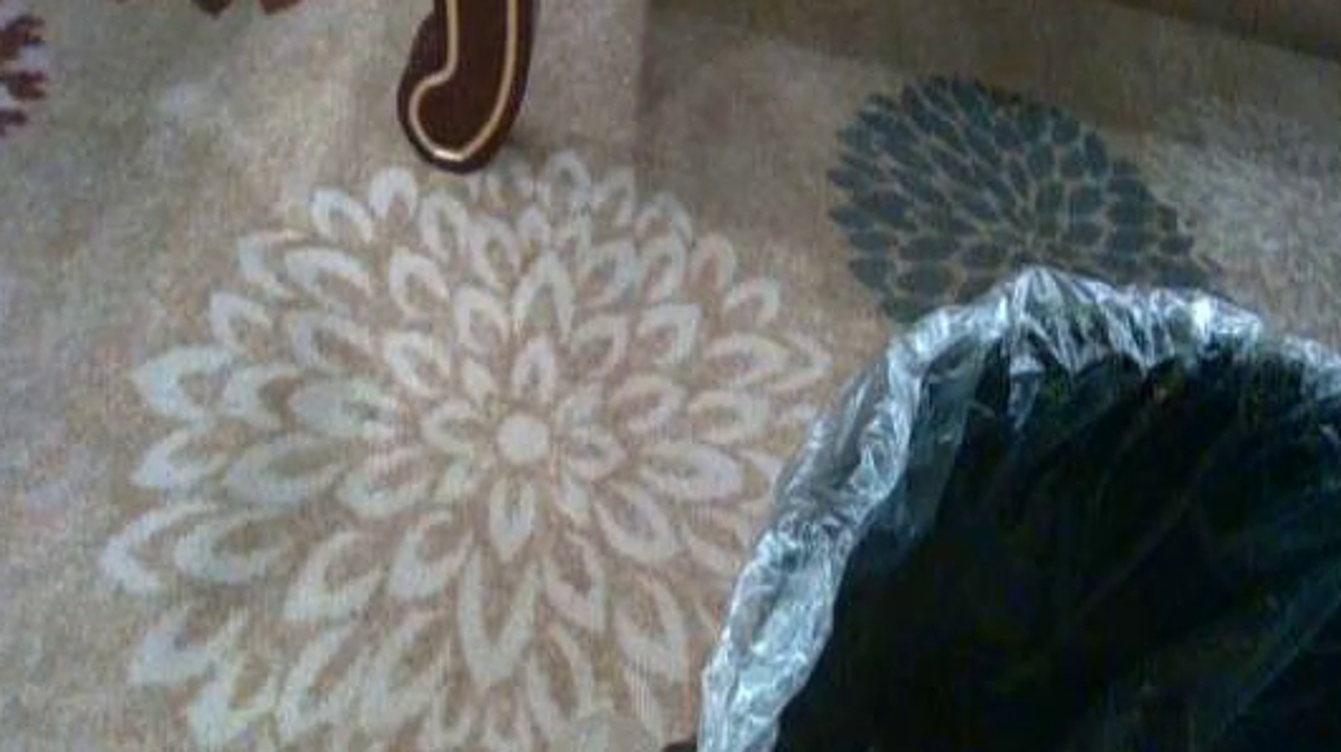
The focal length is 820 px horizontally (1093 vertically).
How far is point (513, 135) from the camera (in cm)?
63.6
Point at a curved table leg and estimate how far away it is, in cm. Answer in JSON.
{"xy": [470, 21], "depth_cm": 53.8}
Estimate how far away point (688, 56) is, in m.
0.731
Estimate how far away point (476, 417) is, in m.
0.508
